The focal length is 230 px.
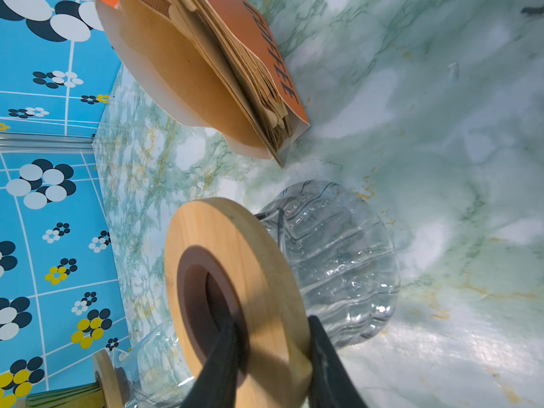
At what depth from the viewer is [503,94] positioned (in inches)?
4.30

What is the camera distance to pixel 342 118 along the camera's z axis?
0.535 feet

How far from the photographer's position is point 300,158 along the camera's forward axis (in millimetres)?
192

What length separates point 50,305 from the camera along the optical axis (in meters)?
0.63

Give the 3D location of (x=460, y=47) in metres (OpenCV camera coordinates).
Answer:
(0.096, -0.075, 0.117)

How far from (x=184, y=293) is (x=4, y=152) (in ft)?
2.88

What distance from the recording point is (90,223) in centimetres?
73.1

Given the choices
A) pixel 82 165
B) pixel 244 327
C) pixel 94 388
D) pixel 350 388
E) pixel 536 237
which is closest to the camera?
pixel 350 388

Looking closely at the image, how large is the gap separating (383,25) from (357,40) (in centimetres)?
1.6

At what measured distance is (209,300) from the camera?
0.12 m

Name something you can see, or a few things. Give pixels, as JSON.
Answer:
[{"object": "glass carafe", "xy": [342, 262]}]

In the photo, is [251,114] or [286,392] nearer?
[286,392]

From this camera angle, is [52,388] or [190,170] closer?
[190,170]

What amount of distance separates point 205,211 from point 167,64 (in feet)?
0.36

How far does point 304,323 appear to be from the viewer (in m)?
0.08

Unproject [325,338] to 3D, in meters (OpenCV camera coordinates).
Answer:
(0.018, 0.043, 0.080)

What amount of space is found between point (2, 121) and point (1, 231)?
264 millimetres

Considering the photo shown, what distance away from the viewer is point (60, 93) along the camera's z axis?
543 mm
